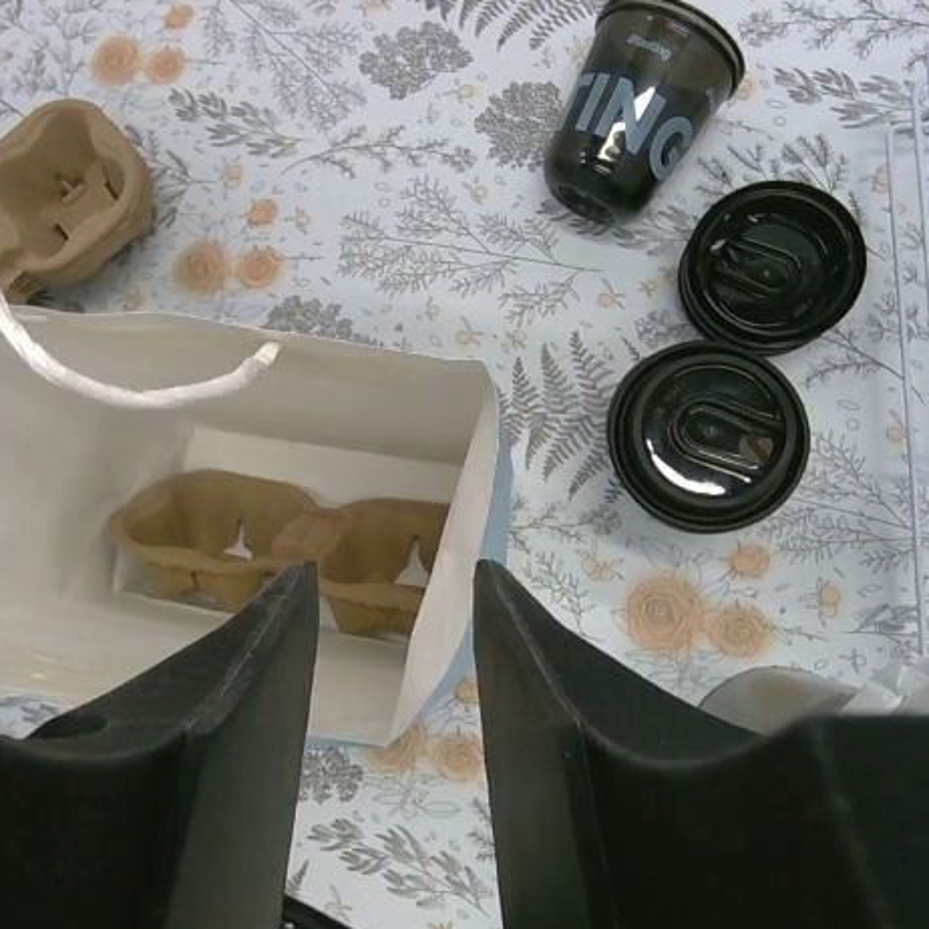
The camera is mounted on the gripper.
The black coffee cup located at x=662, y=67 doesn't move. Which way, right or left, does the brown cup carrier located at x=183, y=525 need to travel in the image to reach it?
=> right
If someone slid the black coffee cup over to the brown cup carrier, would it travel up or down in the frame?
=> down
